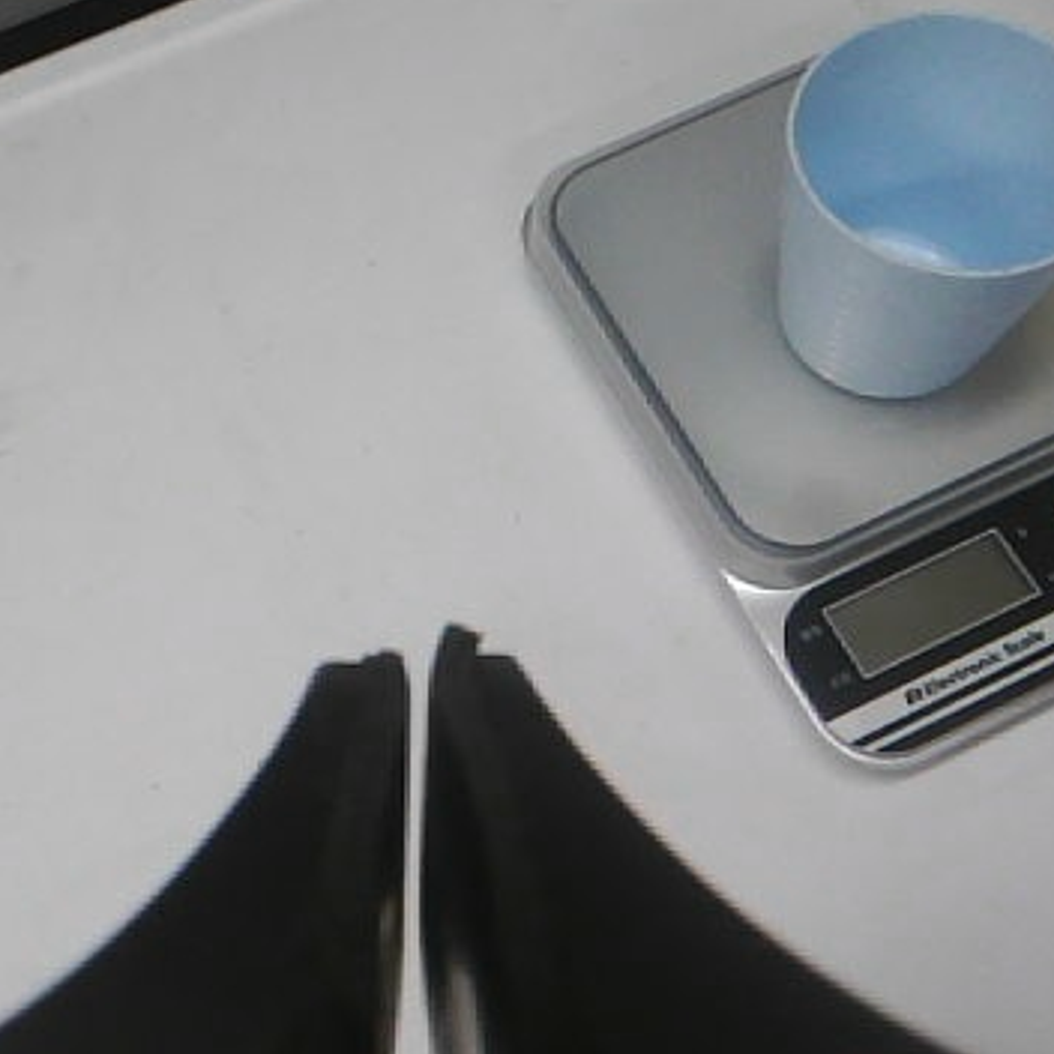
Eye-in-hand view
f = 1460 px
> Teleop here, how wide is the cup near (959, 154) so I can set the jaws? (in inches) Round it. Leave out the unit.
4
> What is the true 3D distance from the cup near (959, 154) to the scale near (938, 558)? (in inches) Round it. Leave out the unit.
4
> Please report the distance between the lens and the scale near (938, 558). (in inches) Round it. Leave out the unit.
16
